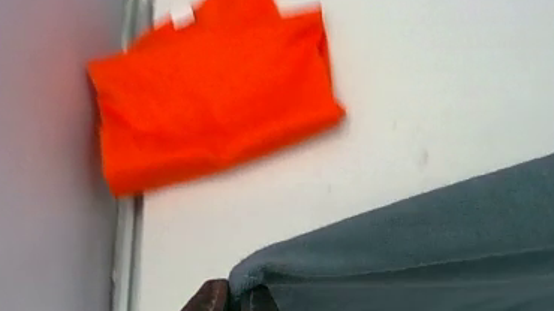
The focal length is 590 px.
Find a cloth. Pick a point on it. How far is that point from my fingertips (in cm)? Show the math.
Where the fingertips would meet: at (237, 293), depth: about 14.9 cm
Cloth: at (207, 96), depth: about 59.8 cm
Forward = object depth - fingertip depth = 59.8 - 14.9 = 44.9 cm
Right of the fingertips: about -4.7 cm
Down from the fingertips: about -15.0 cm
Total distance = sqrt(forward^2 + right^2 + down^2) = sqrt(44.9^2 + (-4.7)^2 + (-15.0)^2) = 47.6 cm
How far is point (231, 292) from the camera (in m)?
0.14
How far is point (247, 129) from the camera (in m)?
0.57
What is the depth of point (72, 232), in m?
0.57
